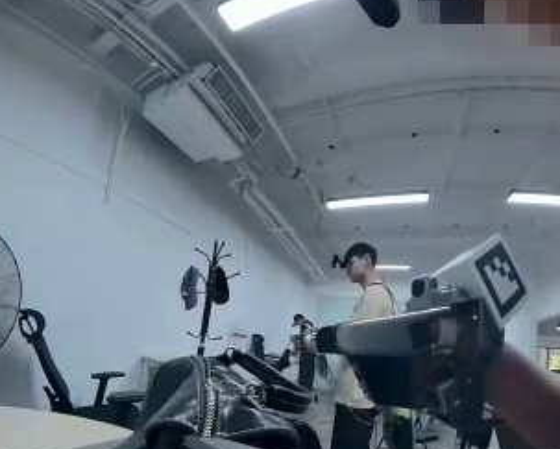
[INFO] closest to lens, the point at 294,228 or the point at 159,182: The point at 159,182
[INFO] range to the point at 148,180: 8.0 ft
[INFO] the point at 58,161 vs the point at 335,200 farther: The point at 335,200
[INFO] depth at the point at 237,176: 11.1 ft
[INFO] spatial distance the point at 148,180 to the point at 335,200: 7.6 ft
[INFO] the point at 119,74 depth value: 7.0 ft
